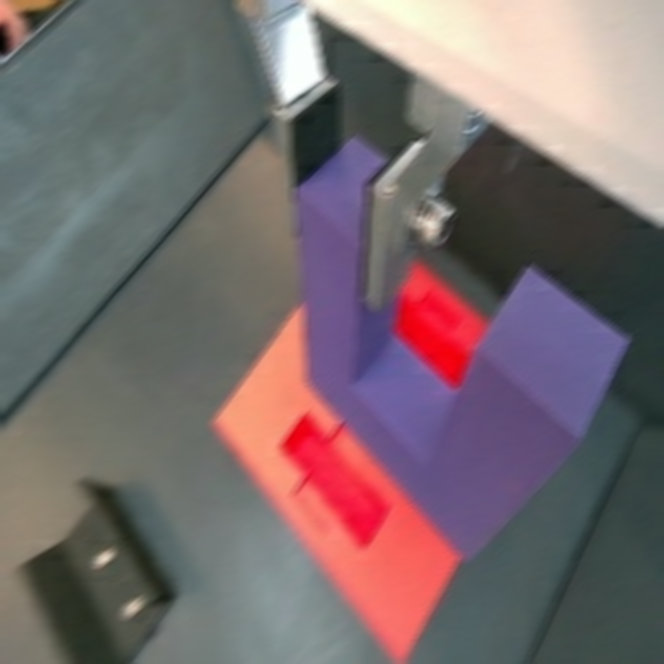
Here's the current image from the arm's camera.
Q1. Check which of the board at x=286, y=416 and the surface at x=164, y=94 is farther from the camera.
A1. the surface at x=164, y=94

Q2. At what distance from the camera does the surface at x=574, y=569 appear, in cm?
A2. 36.9 cm

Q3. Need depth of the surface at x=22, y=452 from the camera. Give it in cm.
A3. 46.0 cm

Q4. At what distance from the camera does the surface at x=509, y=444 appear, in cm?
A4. 11.6 cm

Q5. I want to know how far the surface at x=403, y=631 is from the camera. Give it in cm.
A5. 32.6 cm

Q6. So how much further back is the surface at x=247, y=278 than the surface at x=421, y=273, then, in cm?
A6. 8.0 cm

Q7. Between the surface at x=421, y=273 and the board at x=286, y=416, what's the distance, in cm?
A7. 17.8 cm

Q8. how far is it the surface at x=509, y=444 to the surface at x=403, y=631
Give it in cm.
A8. 26.3 cm

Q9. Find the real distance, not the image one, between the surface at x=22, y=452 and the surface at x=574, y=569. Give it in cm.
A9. 58.8 cm

